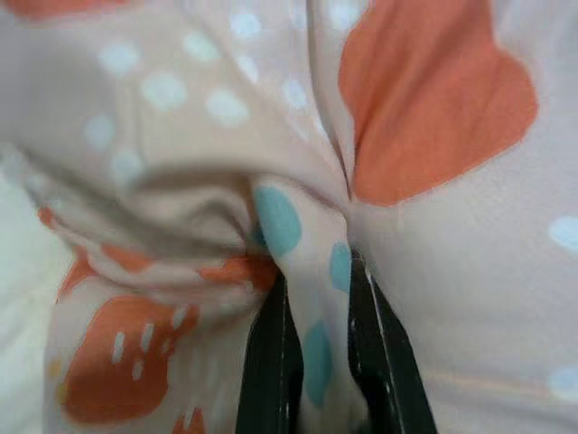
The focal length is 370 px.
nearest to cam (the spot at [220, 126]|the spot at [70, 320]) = The spot at [220, 126].
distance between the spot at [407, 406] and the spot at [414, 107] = 0.063 m.
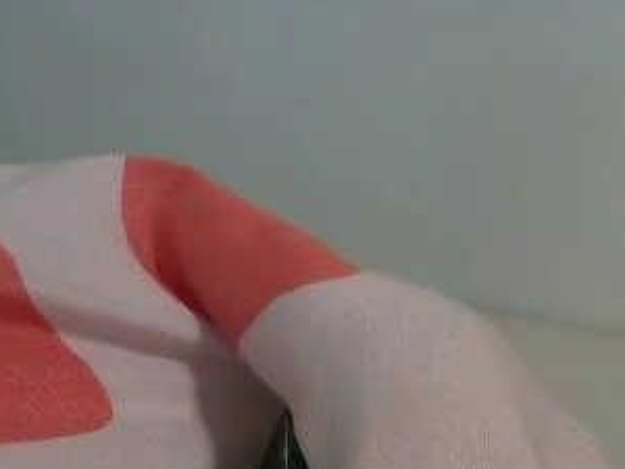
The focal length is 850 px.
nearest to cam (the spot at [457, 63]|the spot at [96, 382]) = The spot at [96, 382].
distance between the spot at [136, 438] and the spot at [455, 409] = 0.041 m.
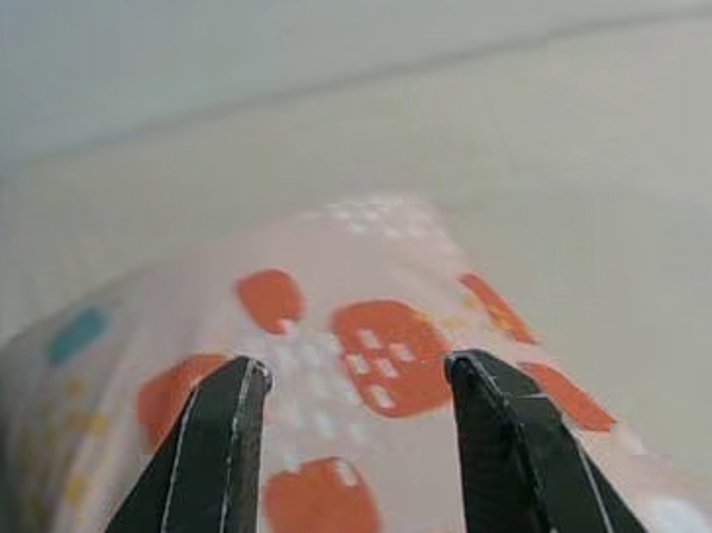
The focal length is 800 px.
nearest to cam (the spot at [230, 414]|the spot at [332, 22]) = The spot at [230, 414].
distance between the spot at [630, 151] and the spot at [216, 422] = 0.819 m.
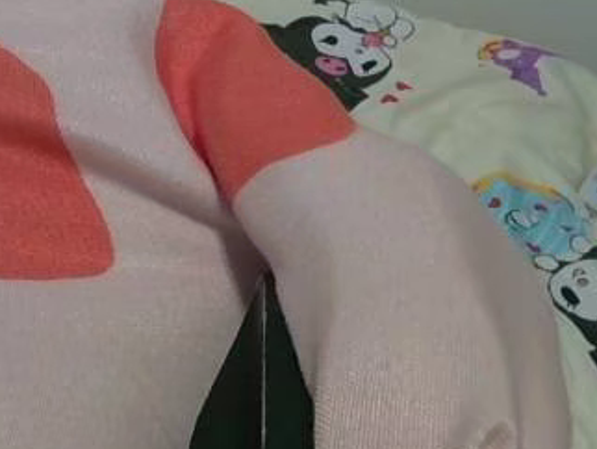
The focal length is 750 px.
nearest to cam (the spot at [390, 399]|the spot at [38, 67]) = The spot at [390, 399].
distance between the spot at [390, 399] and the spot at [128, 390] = 0.039 m.
